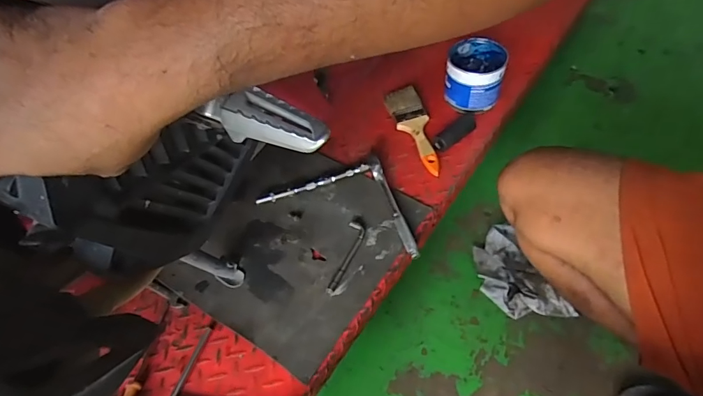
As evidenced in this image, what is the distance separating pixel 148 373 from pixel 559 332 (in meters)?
0.612

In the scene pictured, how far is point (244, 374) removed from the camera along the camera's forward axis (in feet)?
1.847

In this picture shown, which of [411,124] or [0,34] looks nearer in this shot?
[0,34]

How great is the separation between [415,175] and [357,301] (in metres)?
0.236

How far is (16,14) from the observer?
20.9cm

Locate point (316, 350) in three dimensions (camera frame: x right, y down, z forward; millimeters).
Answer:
(-47, 201, 582)

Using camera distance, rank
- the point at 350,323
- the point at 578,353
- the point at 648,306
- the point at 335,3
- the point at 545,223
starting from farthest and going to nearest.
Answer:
the point at 578,353
the point at 350,323
the point at 545,223
the point at 648,306
the point at 335,3

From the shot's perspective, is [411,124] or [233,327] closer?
[233,327]

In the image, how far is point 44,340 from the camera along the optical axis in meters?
0.298

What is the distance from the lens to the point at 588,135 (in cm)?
94.8

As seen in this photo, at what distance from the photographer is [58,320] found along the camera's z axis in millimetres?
325

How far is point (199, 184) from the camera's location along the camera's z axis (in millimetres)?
416

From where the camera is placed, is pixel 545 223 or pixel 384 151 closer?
pixel 545 223

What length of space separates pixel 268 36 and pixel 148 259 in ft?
0.920

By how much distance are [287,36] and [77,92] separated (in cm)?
9.5

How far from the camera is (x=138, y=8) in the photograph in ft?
0.621

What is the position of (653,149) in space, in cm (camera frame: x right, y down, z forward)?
(64.3, -10.4, 94.1)

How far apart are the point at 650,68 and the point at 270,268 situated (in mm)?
1001

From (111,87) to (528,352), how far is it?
69.5cm

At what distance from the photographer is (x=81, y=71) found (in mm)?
190

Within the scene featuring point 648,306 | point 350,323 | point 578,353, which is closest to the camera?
point 648,306

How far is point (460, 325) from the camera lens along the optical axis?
2.397ft

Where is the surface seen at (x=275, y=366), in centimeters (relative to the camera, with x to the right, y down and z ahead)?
(-9.7, 21.5, 56.4)
